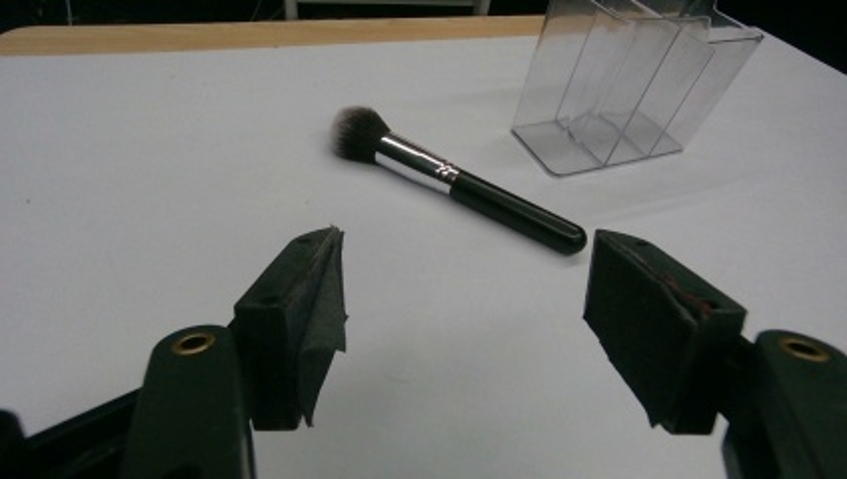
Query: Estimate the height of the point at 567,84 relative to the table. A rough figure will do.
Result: 2 inches
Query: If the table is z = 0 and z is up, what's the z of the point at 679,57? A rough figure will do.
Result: 3 inches
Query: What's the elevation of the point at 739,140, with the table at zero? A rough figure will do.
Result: 0 inches
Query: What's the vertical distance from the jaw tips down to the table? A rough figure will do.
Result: 3 inches
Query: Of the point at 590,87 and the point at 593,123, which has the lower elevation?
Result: the point at 593,123
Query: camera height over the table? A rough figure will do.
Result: 7 inches
